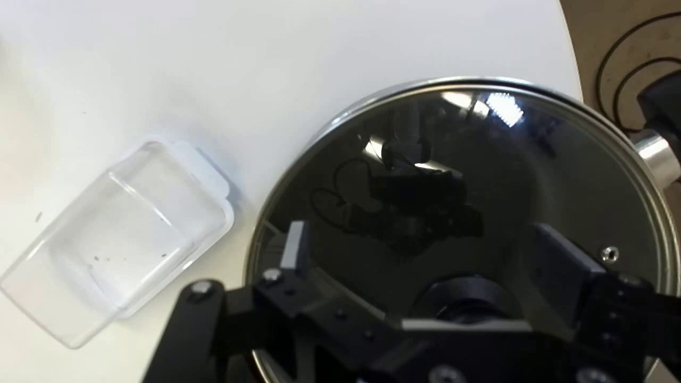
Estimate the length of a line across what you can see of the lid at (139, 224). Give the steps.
Actual span ≈ 19.4 cm
Edge pixels: (33, 320), (208, 163)
Span in pixels = √((208 − 33)² + (320 − 163)²) = 235 px
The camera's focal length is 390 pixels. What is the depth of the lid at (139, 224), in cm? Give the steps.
Distance = focal length × actual span / span in pixels = 390 × 19.4 / 235 = 32.2 cm
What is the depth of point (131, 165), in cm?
33.0
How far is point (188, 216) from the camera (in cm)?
34.0
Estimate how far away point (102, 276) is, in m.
0.360
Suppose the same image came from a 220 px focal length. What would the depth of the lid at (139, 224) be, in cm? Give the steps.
Distance = focal length × actual span / span in pixels = 220 × 19.4 / 235 = 18.2 cm
